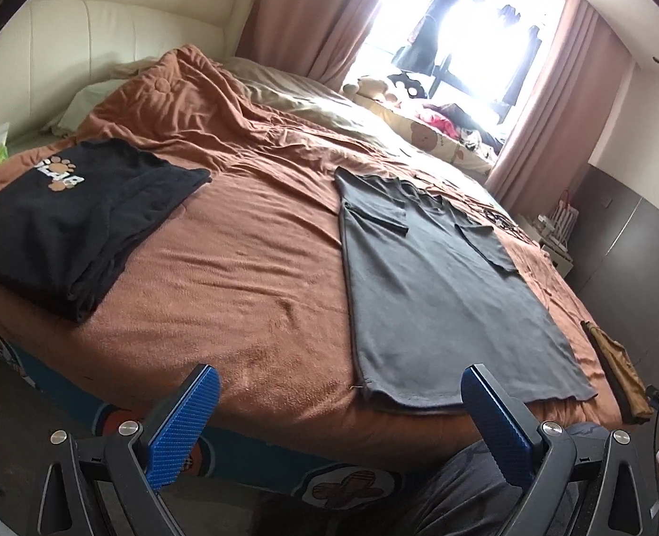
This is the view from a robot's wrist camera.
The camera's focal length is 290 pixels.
| camera range to the bed @ <250, 291> | 298mm |
| point <268, 239> camera distance | 391mm |
| 3D dist the bed @ <250, 291> to point <534, 308> | 600mm |
| direct distance point <561, 149>–point <472, 198> | 1169mm |
| estimated depth of point <472, 198> | 1092mm |
